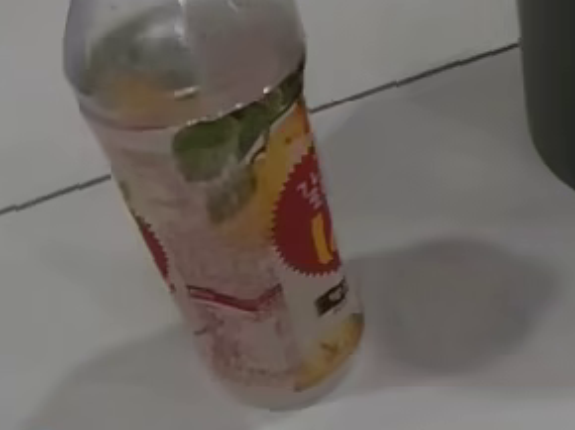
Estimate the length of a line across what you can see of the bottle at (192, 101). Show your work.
True size ≈ 6.2 cm
Endpoints: (100, 140), (305, 54)
Size in pixels = √((305 - 100)² + (140 - 54)²) = 222 px
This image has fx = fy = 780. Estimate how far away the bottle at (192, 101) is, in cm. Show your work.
Distance = focal length · true size / size in pixels = 780 · 6.2 / 222 = 21.8 cm
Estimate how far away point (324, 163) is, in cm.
40.6
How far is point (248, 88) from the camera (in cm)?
20.7
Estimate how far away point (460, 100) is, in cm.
42.7
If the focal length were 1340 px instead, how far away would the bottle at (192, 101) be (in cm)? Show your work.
Distance = focal length · true size / size in pixels = 1340 · 6.2 / 222 = 37.4 cm
